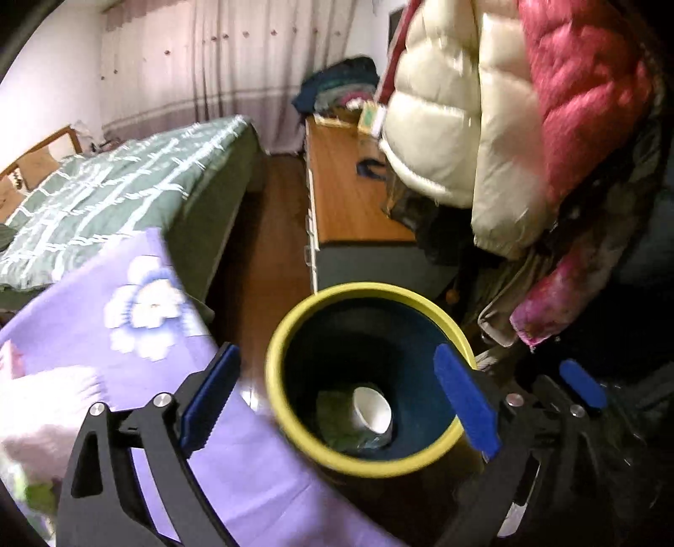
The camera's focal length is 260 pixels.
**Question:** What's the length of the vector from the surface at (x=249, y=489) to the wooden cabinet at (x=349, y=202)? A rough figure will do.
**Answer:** 73 centimetres

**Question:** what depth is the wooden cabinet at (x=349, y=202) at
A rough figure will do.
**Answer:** 74 centimetres from the camera.

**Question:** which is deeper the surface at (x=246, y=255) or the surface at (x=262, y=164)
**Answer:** the surface at (x=262, y=164)

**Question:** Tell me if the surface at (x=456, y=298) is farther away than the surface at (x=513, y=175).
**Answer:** yes

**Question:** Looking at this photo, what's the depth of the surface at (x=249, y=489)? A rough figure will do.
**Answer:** Close to 13 centimetres.

